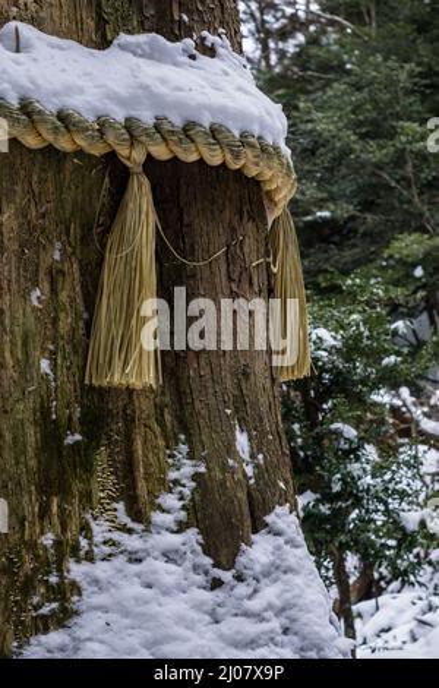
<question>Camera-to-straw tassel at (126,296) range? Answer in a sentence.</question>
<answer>It's 3.60 meters away.</answer>
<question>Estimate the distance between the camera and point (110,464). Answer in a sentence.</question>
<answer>The depth is 3.58 meters.</answer>
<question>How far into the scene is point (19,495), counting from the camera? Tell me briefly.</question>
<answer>Looks like 3.45 meters.</answer>
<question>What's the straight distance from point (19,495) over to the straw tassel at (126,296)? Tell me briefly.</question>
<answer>Estimated: 0.59 meters.</answer>
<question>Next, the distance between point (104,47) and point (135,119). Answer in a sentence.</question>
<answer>They're about 0.28 meters apart.</answer>
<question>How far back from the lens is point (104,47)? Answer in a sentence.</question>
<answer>The camera is 3.75 meters from point (104,47).</answer>
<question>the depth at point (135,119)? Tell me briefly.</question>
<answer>Somewhere near 3.60 meters.</answer>
